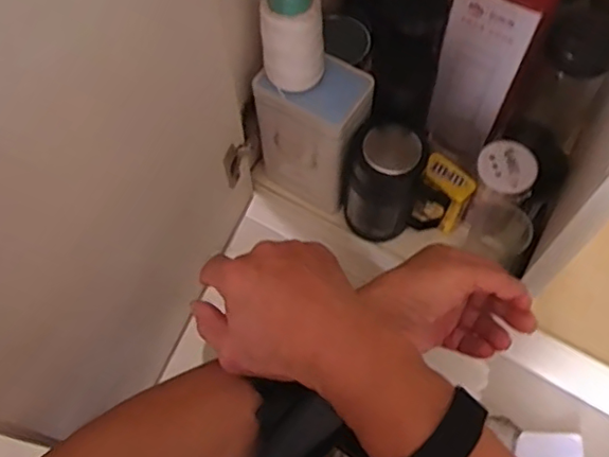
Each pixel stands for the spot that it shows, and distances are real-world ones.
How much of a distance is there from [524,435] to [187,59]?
22.11 inches

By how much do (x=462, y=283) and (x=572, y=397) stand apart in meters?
0.405

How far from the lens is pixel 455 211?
64.7 cm

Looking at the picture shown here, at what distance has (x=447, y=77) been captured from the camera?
2.066ft

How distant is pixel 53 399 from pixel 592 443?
0.619 meters

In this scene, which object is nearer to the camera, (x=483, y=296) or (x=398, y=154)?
(x=483, y=296)

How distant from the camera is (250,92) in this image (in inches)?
23.60

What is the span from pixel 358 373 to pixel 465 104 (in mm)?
393

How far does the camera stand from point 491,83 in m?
0.611

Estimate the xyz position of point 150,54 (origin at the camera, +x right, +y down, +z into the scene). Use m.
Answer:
(-0.111, -0.125, 0.437)

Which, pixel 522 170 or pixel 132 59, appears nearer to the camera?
pixel 132 59

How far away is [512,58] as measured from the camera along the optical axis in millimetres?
579

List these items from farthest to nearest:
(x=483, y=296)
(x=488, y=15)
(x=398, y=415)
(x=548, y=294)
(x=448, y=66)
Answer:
(x=548, y=294), (x=448, y=66), (x=488, y=15), (x=483, y=296), (x=398, y=415)

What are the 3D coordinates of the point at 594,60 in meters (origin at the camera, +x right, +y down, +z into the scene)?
(0.280, -0.162, 0.588)

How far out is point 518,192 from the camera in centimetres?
61.9

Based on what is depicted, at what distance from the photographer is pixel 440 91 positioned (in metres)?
0.644

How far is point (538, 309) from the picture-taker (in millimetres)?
725

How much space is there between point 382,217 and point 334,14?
228 millimetres

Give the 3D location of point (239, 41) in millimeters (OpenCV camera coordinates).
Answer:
(-58, -167, 543)

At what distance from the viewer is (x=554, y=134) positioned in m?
0.708

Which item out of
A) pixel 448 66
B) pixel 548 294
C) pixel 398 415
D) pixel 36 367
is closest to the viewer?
pixel 398 415

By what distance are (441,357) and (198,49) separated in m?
0.457

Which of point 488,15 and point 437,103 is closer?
point 488,15
